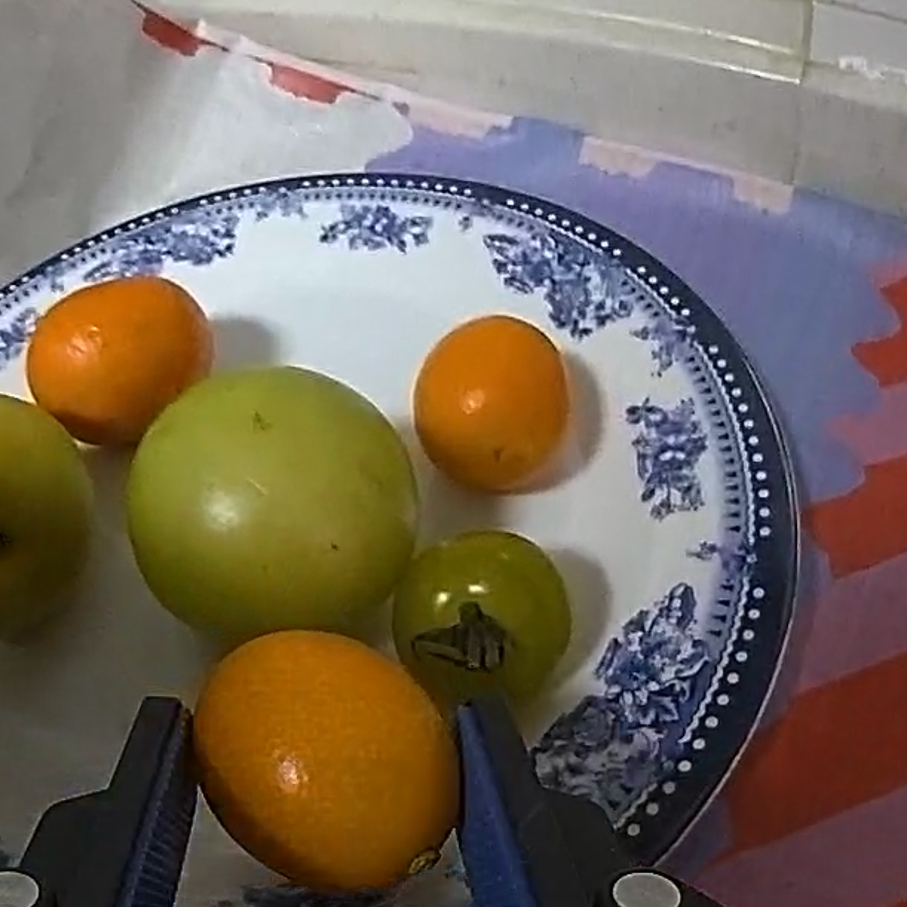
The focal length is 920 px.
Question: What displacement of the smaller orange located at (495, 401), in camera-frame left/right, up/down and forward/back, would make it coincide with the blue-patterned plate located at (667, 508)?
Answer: 33 millimeters to the right, 20 millimeters down, 4 millimeters back

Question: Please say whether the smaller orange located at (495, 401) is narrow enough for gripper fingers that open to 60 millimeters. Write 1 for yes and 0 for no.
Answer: 1

